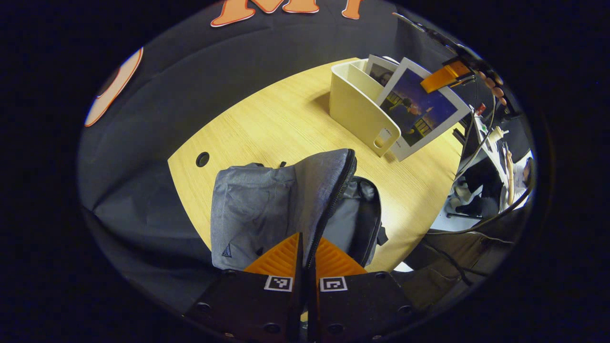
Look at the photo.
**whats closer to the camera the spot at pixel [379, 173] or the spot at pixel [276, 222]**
the spot at pixel [276, 222]

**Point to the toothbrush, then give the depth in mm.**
I can't see the toothbrush here.

